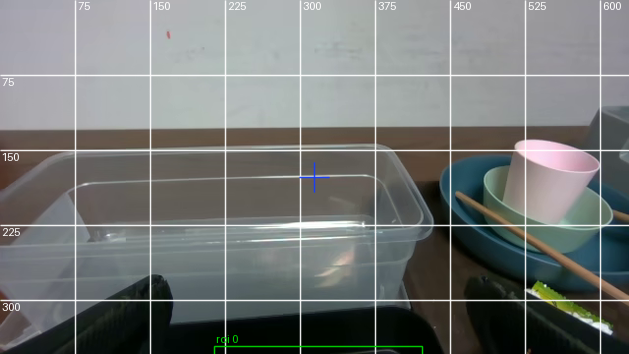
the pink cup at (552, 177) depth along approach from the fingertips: 205 mm
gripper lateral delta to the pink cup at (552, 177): 228 mm to the right
